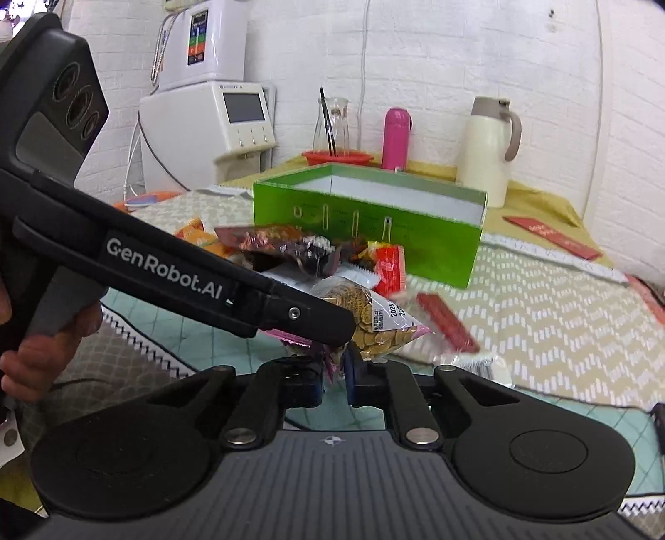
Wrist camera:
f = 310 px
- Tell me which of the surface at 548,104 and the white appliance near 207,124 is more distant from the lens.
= white appliance near 207,124
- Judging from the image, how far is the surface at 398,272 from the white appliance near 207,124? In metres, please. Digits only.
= 0.718
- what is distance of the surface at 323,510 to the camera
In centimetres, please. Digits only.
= 3.6
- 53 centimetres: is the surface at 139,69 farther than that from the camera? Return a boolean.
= true
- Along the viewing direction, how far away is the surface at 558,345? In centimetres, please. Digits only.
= 21.5
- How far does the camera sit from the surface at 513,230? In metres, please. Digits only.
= 0.498
